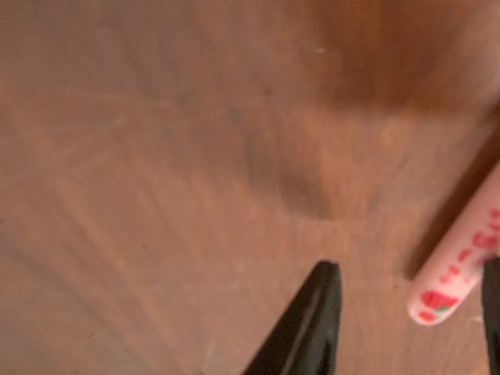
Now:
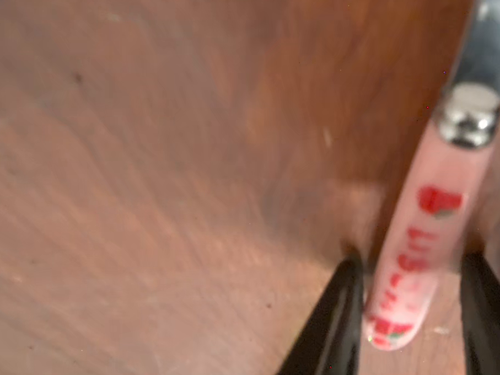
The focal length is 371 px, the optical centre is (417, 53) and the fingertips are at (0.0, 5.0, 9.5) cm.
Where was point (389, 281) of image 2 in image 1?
[456, 257]
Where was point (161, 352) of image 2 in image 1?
[216, 340]
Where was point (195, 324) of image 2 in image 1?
[262, 311]
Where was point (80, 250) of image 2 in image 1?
[193, 236]
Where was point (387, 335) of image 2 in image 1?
[435, 308]
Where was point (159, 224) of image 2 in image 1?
[275, 215]
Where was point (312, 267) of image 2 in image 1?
[391, 256]
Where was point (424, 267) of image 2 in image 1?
[494, 243]
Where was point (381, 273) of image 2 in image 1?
[446, 251]
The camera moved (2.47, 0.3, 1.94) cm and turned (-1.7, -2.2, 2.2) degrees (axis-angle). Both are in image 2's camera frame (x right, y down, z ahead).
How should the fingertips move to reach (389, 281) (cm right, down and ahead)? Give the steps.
Match in image 1: (456, 257)
Lens distortion: small
Corrected for the turn = (456, 257) rotated by (1.7, 2.2, -2.2) degrees = (477, 242)
Shift in x = 477 - 389 = 88 px
Pixels from centre = 477 - 417 = 60 px
Depth = (focal length * move right - pixels from centre * move ahead) / shift = (371 * 2.47 - 60 * 1.94) / 88 = (916.37 - 116.4) / 88 = 799.97 / 88 = 9.1 cm
Right of the camera: about -0.7 cm
Down from the camera: about 5.2 cm
Offset = (right, down, depth) - fingertips = (-0.7, 5.2, 9.1) - (0.0, 5.0, 9.5) = (-0.7, 0.2, -0.4) cm
Between the fingers? yes
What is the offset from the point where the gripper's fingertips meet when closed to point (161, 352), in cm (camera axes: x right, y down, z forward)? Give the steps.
Match in image 1: (216, 340)
Lens distortion: small
Corrected for the turn = (216, 340) rotated by (1.7, 2.2, -2.2) degrees = (249, 325)
Shift in x = 249 - 161 = 88 px
Pixels from centre = 249 - 417 = -168 px
Depth = (focal length * move right - pixels from centre * move ahead) / shift = (371 * 2.47 - (-168) * 1.94) / 88 = (916.37 - (-325.92)) / 88 = 1242.29 / 88 = 14.1 cm
Right of the camera: about -9.8 cm
Down from the camera: about 10.7 cm
Offset = (right, down, depth) - fingertips = (-9.8, 10.7, 14.1) - (0.0, 5.0, 9.5) = (-9.8, 5.7, 4.6) cm
Between the fingers? no
